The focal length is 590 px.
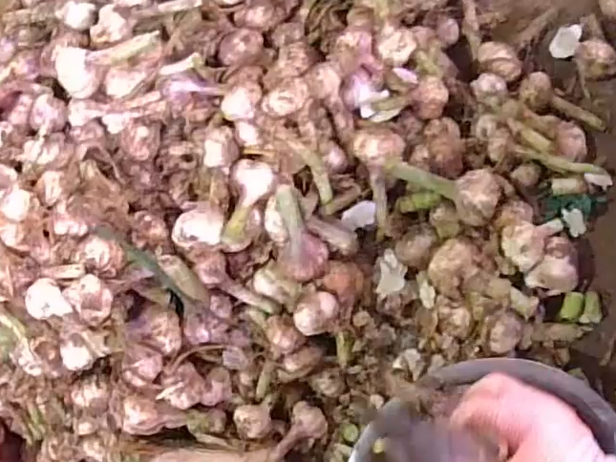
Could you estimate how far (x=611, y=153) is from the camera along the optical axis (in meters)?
0.666

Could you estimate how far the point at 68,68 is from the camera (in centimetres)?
61.7

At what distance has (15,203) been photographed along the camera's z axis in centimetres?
59.2

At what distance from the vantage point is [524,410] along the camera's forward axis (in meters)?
0.360

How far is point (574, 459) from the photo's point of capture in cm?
33.5
